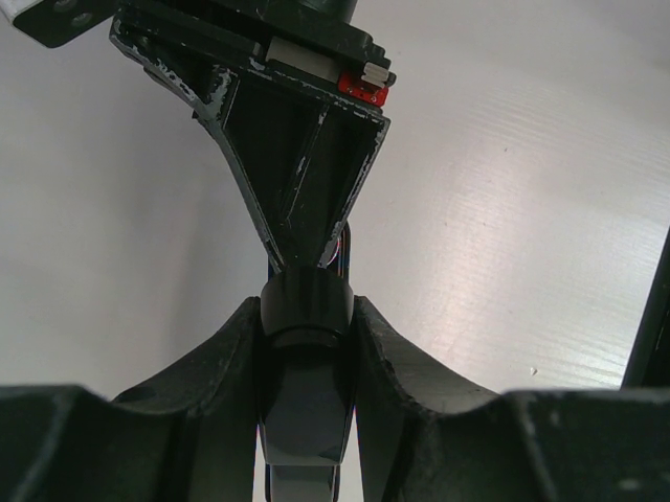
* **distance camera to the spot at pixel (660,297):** 33.7cm.
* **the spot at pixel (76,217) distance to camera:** 25.8cm.
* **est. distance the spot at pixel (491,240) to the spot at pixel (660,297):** 14.1cm.
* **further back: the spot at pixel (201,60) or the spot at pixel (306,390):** The spot at pixel (201,60).
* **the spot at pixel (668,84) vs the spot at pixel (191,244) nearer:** The spot at pixel (191,244).
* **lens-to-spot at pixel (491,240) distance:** 30.8cm.
